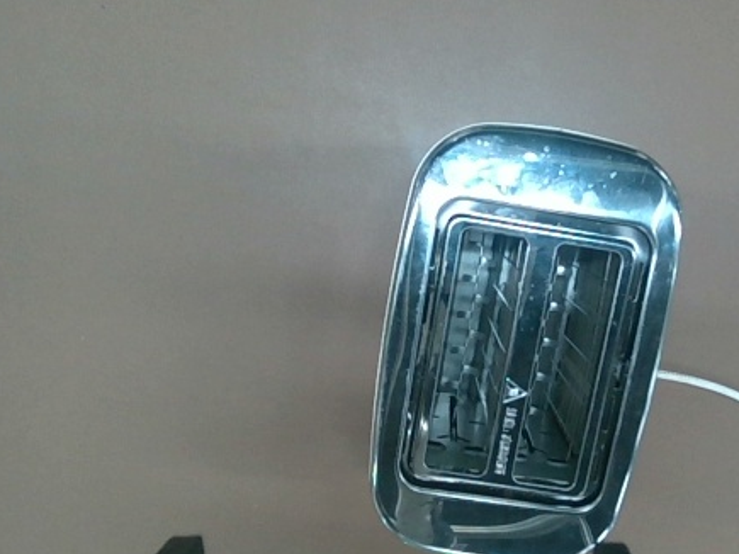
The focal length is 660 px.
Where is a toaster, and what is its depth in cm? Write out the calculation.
Pixel: (524, 364)
Opposite edges: (385, 321), (658, 370)
Size in the image = √((658 − 385)² + (370 − 321)²) = 277 px
True size ≈ 15.4 cm
Depth = focal length × true size / size in the image = 660 × 15.4 / 277 = 36.7 cm
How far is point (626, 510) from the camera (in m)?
0.578
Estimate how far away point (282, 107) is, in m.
0.515
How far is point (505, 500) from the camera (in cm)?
37.9
